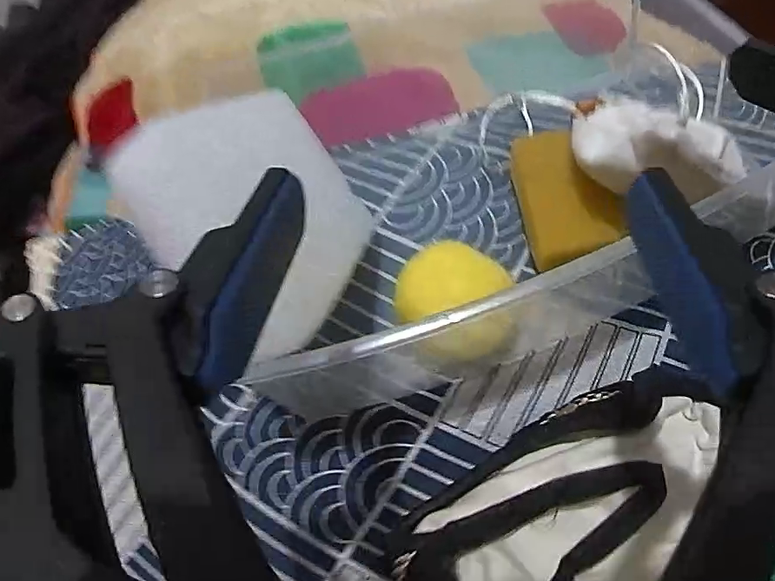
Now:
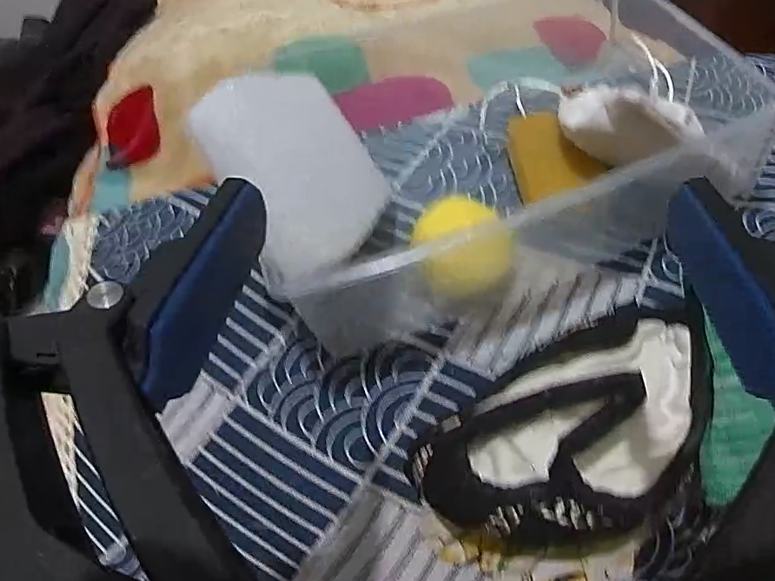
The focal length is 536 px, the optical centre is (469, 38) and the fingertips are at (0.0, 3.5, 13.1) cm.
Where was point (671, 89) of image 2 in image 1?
[701, 101]
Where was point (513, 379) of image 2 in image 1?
[513, 460]
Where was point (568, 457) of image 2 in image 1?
[570, 578]
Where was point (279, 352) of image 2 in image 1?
[248, 411]
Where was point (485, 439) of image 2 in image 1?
[474, 549]
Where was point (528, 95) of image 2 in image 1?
[536, 109]
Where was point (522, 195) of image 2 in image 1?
[527, 231]
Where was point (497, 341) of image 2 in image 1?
[495, 407]
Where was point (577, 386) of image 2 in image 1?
[587, 476]
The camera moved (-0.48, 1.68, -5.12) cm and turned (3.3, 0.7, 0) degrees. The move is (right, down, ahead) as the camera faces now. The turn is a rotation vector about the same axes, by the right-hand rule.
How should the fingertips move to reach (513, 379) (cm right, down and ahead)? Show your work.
Match in image 1: (513, 460)
Lens distortion: too large to triangulate
Depth ≈ 19.1 cm
Right of the camera ≈ 1.9 cm
Down from the camera ≈ 14.4 cm
From the fingertips = (right, down, depth) - fingertips = (1.9, 14.4, 19.1) - (0.0, 3.5, 13.1) = (1.9, 10.9, 6.0) cm
If I closed now, would that point be between the fingertips? no
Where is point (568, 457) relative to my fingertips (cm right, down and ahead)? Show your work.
Match in image 1: (570, 578)
Lens distortion: too large to triangulate
Depth ≈ 12.4 cm
Right of the camera ≈ 3.0 cm
Down from the camera ≈ 12.8 cm
From the fingertips = (right, down, depth) - fingertips = (3.0, 12.8, 12.4) - (0.0, 3.5, 13.1) = (3.0, 9.3, -0.7) cm
If I closed now, would that point be between the fingertips? no
